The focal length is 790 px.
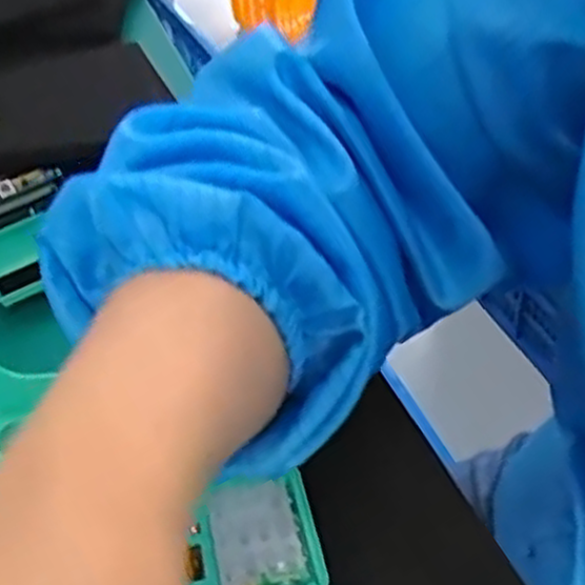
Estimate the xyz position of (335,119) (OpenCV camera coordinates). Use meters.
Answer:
(0.014, -0.058, 0.298)

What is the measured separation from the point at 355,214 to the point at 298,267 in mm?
41

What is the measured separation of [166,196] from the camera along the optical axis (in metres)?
0.248

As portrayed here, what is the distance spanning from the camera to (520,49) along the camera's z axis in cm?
28.1

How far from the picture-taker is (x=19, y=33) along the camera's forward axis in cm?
72.7

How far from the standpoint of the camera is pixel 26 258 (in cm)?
49.5

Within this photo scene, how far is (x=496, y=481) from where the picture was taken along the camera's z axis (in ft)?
1.591

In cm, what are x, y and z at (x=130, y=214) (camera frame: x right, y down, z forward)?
(-5.0, -2.3, 25.1)

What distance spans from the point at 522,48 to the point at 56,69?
0.517 meters

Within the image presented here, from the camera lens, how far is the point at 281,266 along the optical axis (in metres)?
0.249

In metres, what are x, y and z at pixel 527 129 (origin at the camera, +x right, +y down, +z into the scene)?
(0.082, -0.054, 0.306)

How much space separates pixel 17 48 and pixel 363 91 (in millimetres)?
492

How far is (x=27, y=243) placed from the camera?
49.1 cm

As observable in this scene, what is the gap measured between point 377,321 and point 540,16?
0.346 feet

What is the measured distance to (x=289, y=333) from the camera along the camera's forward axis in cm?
25.5

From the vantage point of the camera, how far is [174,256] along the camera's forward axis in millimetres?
244

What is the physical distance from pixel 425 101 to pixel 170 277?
0.120 m
